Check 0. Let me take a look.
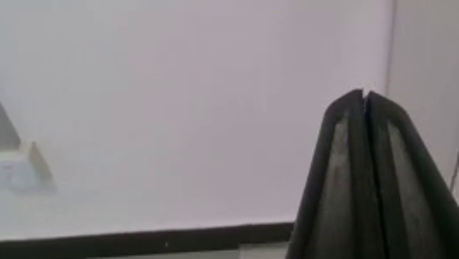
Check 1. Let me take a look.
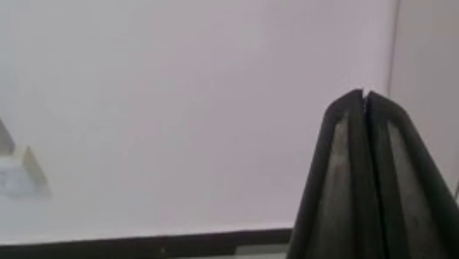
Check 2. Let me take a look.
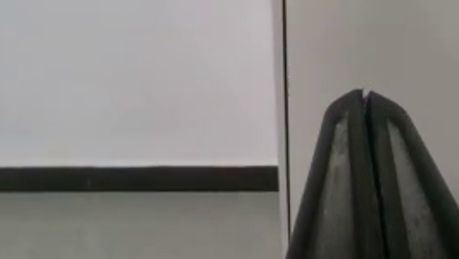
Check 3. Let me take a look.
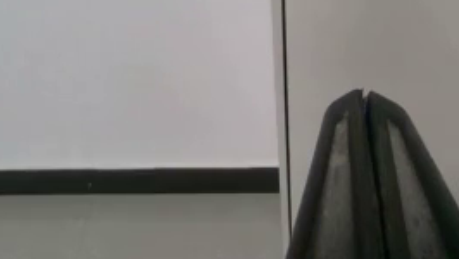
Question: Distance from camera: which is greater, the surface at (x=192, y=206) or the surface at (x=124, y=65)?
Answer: The surface at (x=192, y=206)

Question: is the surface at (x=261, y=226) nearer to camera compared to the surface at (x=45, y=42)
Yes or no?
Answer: No

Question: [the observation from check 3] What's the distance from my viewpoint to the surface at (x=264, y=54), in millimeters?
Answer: Approx. 888 millimeters

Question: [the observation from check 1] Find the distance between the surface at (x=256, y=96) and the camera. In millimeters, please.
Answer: Approx. 785 millimeters

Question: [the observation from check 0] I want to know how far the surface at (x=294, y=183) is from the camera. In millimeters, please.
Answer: Approx. 920 millimeters

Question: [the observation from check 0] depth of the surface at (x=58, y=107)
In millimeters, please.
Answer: Approx. 841 millimeters

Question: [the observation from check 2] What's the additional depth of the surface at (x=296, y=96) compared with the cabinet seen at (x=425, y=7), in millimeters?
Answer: Approx. 81 millimeters

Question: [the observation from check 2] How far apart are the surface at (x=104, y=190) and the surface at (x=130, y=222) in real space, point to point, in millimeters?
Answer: Approx. 91 millimeters

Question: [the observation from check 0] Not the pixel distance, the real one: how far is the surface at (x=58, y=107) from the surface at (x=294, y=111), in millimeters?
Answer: Approx. 332 millimeters

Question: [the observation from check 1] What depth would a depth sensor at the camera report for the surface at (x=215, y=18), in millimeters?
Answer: Approx. 702 millimeters

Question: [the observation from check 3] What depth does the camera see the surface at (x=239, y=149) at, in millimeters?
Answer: Approx. 1059 millimeters

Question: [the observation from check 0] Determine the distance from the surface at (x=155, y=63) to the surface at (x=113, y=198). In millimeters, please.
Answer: Approx. 301 millimeters

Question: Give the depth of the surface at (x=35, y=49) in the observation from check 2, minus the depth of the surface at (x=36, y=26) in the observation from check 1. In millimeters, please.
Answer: 212 millimeters

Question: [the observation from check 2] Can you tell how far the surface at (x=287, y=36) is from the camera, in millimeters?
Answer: Approx. 522 millimeters

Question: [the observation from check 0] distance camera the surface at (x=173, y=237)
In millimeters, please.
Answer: Approx. 1046 millimeters

